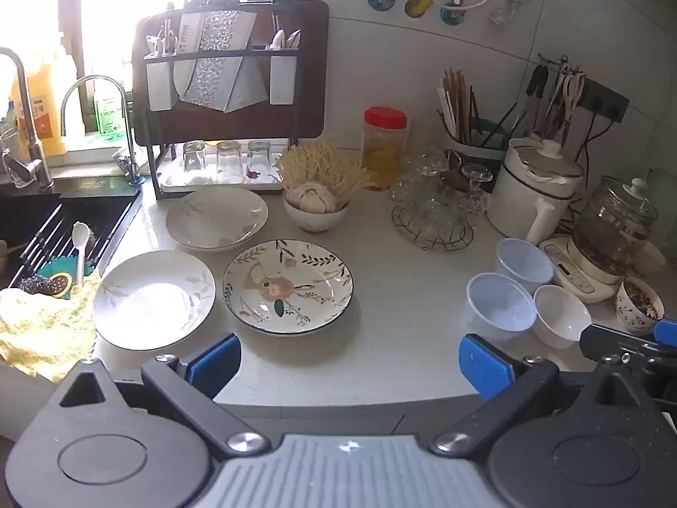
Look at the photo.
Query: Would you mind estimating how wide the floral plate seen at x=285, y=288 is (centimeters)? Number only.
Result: 18.3
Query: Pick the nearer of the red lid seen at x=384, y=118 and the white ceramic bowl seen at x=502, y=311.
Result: white ceramic bowl
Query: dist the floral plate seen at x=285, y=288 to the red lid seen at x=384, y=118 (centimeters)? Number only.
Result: 40.7
